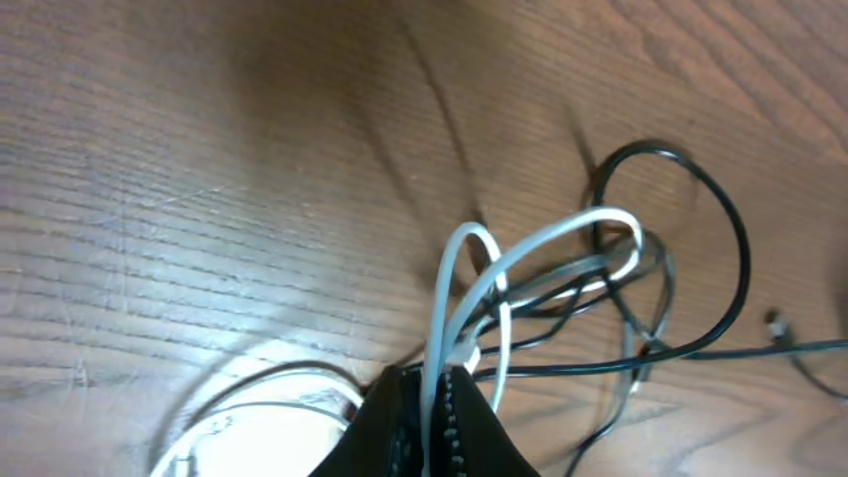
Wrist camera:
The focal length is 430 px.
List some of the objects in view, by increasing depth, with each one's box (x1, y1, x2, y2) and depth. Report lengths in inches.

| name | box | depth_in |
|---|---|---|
| black cable | [564, 398, 628, 477] | 10.0 |
| black cable | [766, 310, 848, 404] | 11.9 |
| black cable | [690, 339, 848, 360] | 12.7 |

